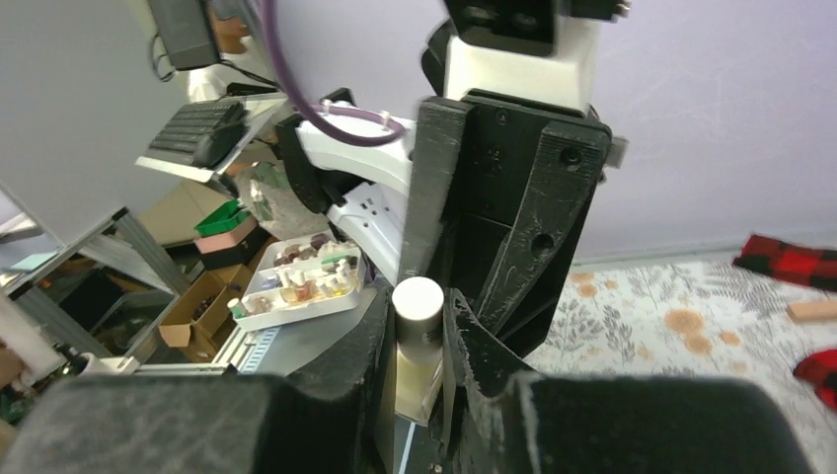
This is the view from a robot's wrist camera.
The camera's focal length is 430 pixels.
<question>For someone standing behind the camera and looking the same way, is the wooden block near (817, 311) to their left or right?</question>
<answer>right</answer>
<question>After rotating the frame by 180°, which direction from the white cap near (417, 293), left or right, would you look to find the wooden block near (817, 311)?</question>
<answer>left</answer>
